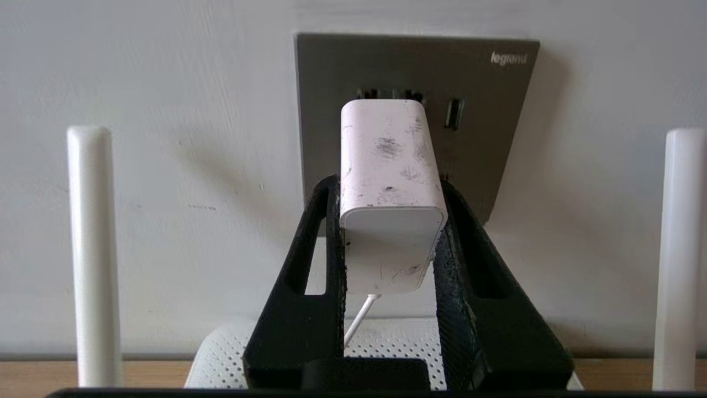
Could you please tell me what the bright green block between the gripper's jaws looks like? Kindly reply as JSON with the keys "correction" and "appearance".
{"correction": "The block between the jaws is white, not bright green.", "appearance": "rounded edges with dark scuff marks"}
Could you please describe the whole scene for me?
A black gripper's jaws are on either side of a scuffed white block, in front of a dark grey wall plate marked "legrand". The wall behind is pale, and a white upright rod stands on each side of the view. Below, there is a white perforated object and a strip of wood-coloured surface.
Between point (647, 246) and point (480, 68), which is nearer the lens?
point (480, 68)
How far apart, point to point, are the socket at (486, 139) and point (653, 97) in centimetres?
7.2
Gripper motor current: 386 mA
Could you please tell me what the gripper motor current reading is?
The gripper motor current is 386 mA.
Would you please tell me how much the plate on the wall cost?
Sorry, the photo can't show that.
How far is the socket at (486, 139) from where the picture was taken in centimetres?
14.6
